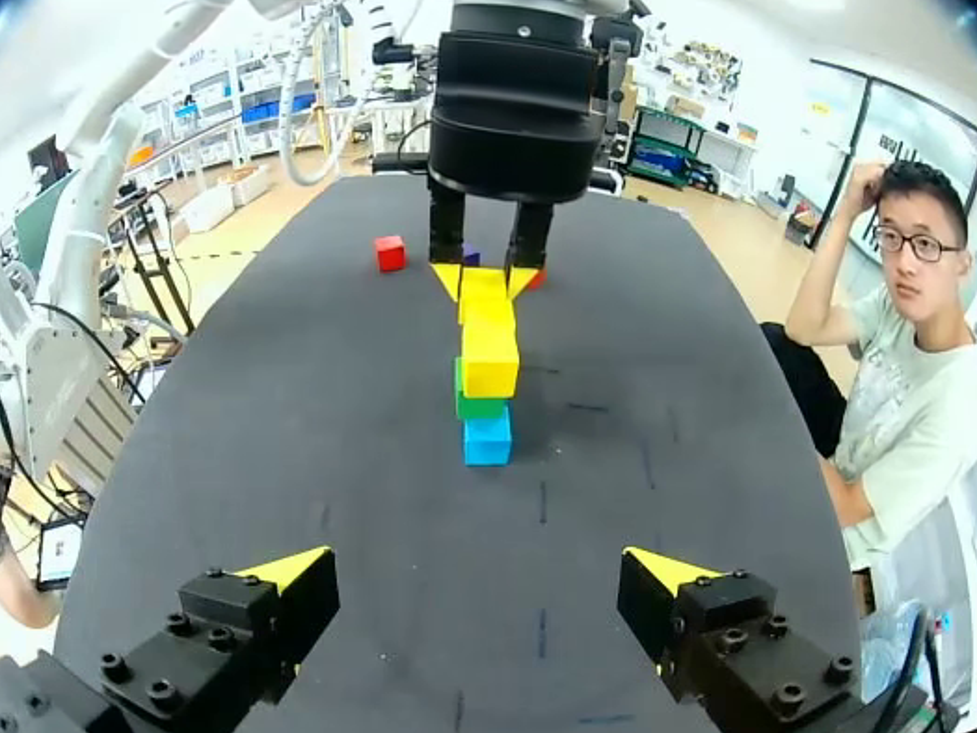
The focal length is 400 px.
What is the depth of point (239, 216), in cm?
212.5
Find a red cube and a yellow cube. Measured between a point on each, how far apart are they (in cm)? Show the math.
Red cube: pixel (391, 248), depth ≈ 40.1 cm
Yellow cube: pixel (490, 345), depth ≈ 22.0 cm
Difference across the image ≈ 18.5 cm
Depth difference = 40.1 − 22.0 = 18.1 cm
Distance = √(difference across the image² + depth difference²) = √(18.5² + 18.1²) = 25.9 cm
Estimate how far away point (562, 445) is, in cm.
29.0
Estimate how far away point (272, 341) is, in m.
0.341
